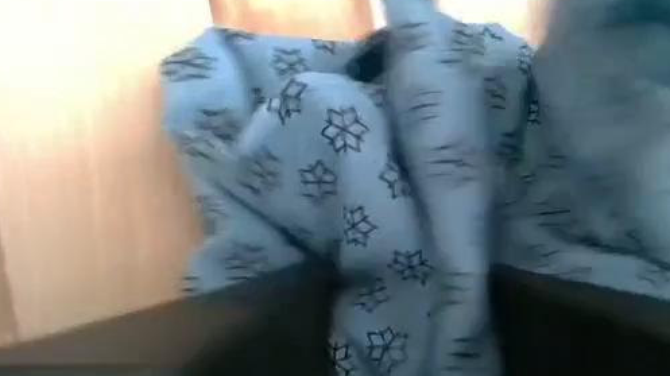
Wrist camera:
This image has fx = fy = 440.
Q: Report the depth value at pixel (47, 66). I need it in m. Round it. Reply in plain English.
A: Along the camera's viewing axis, pixel (47, 66) is 0.08 m out.
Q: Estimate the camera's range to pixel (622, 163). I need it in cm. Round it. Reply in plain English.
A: From where the picture was taken, pixel (622, 163) is about 8 cm away.
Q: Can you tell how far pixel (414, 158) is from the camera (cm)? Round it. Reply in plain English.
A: Measured from the camera, pixel (414, 158) is 9 cm away.
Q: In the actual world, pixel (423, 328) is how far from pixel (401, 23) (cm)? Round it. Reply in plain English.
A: The distance from pixel (423, 328) to pixel (401, 23) is 6 cm.
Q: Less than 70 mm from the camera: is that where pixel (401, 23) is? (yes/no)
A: no
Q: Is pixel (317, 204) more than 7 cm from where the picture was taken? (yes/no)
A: yes
